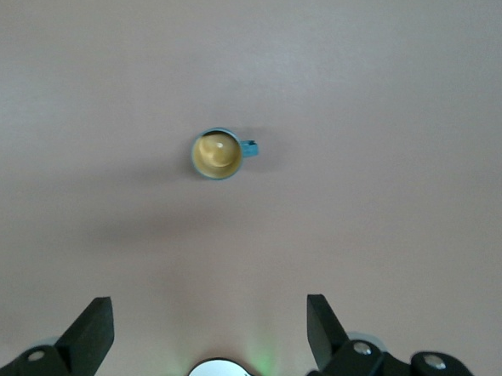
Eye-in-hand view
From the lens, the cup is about sixty centimetres away.
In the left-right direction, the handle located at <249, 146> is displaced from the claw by four centimetres right.
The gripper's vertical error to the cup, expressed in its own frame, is six centimetres up.
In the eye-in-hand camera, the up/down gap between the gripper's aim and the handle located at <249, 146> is seven centimetres up.
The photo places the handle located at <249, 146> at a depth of fifty-six centimetres.
